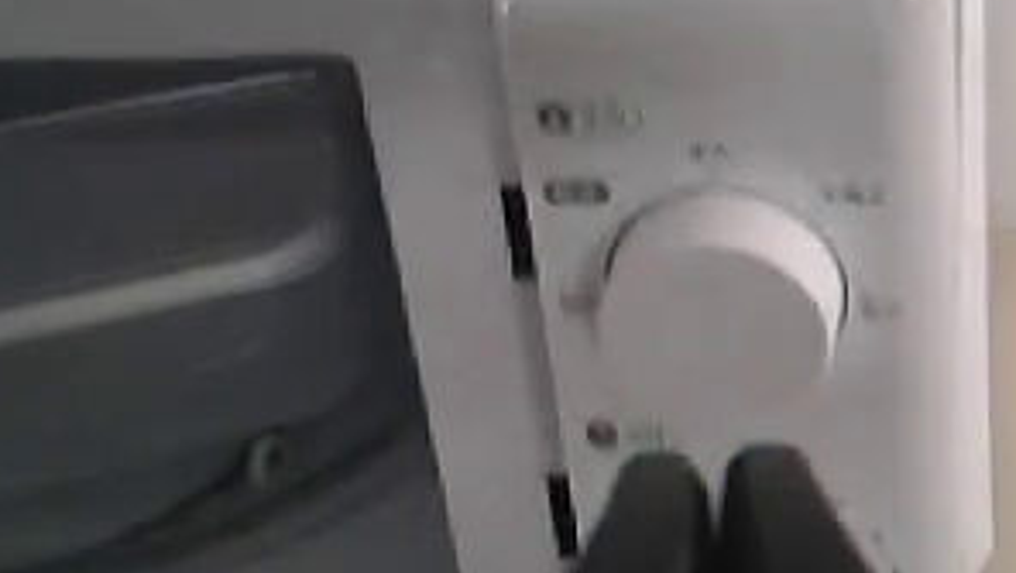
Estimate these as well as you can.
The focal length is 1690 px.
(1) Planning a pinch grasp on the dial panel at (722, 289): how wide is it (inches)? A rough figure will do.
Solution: It's about 2 inches across.
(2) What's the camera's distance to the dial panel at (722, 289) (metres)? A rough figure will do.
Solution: Approximately 0.30 metres.
